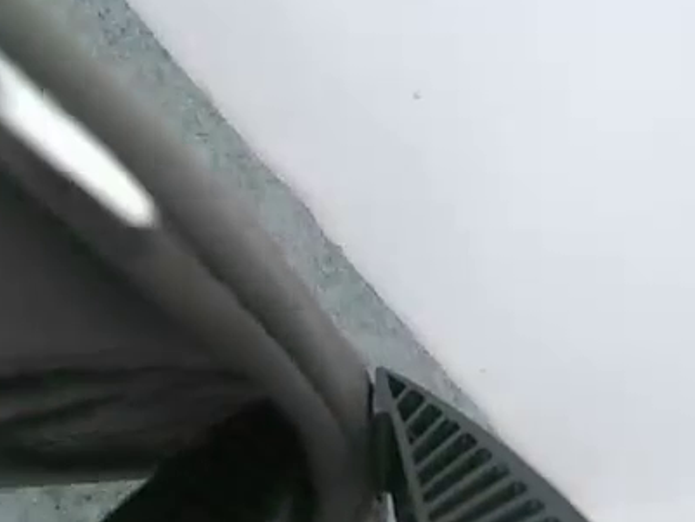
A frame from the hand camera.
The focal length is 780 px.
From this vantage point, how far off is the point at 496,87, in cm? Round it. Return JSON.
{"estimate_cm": 48}
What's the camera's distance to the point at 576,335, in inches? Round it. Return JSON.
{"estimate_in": 22}
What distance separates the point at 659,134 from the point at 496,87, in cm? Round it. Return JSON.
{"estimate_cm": 10}
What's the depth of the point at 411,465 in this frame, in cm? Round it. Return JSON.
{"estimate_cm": 11}
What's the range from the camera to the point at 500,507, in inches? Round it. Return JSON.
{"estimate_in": 4}
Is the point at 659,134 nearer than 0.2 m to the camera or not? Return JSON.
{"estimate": false}
